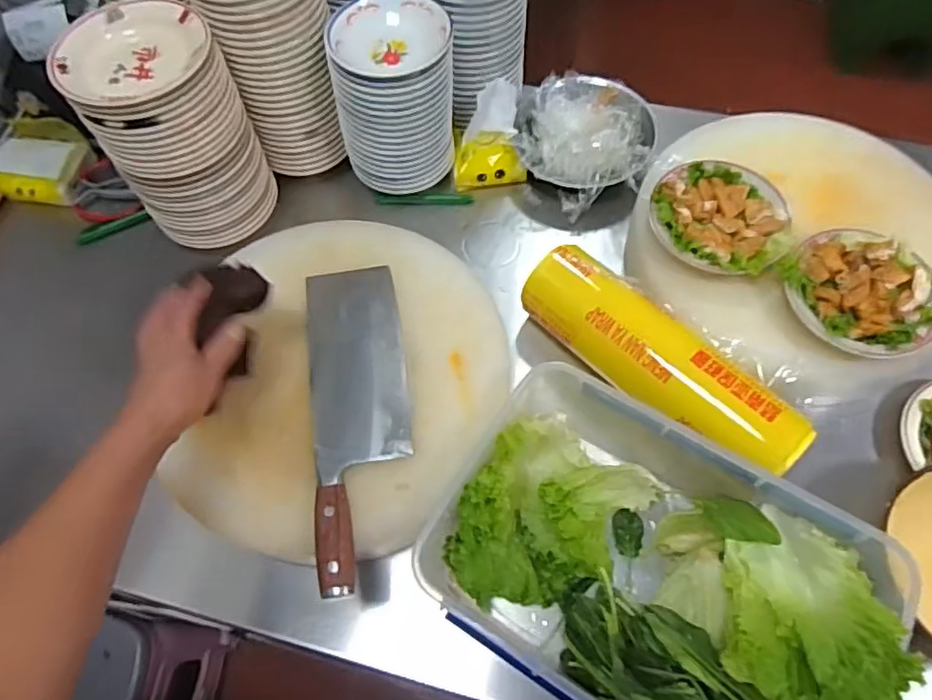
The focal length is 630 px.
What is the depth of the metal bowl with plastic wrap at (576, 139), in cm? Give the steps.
Edge pixels: (549, 76), (617, 184)
Actual span ≈ 16.7 cm
Apparent span = √((617 − 549)² + (184 − 76)²) = 128 px
Distance = focal length × actual span / apparent span = 630 × 16.7 / 128 = 82.2 cm
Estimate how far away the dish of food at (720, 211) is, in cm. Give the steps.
Edge pixels: (649, 217), (790, 217)
Actual span ≈ 15.3 cm
Apparent span = 790 − 649 = 141 px
Distance = focal length × actual span / apparent span = 630 × 15.3 / 141 = 68.4 cm
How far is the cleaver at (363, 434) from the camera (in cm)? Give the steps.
Edge pixels: (338, 272), (351, 595)
Actual span ≈ 31.8 cm
Apparent span = √((351 − 338)² + (595 − 272)²) = 323 px
Distance = focal length × actual span / apparent span = 630 × 31.8 / 323 = 62.0 cm
